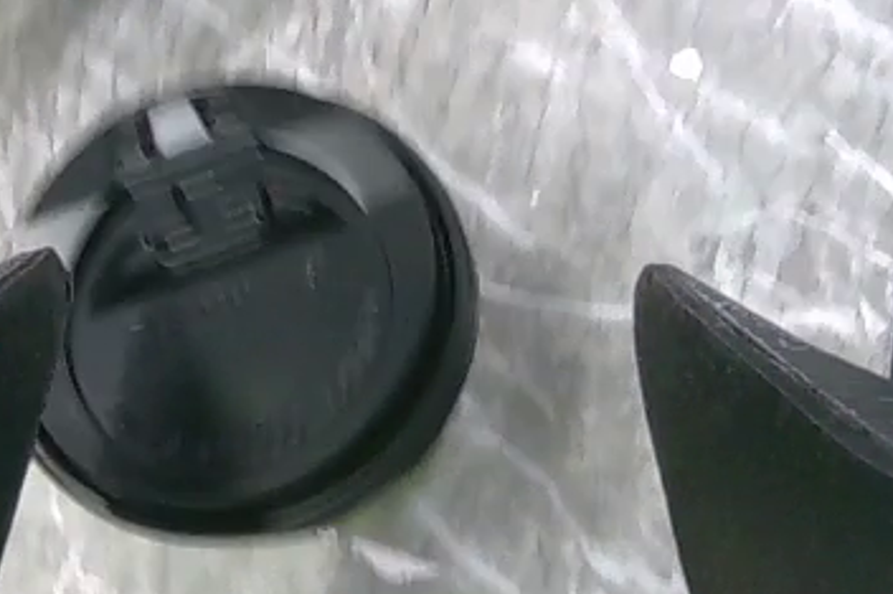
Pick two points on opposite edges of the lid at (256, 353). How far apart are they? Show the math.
Physical size ≈ 8.3 cm
Edges: (253, 82), (258, 534)
Size in pixels = sqrt((258 - 253)^2 + (534 - 82)^2) = 452 px
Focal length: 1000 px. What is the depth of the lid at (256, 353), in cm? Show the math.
Depth = focal length * physical size / size in pixels = 1000 * 8.3 / 452 = 18.4 cm
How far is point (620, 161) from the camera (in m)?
0.310
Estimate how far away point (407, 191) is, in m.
0.179
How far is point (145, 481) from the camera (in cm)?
17.1
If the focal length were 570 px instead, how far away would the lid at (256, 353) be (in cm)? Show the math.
Depth = focal length * physical size / size in pixels = 570 * 8.3 / 452 = 10.5 cm
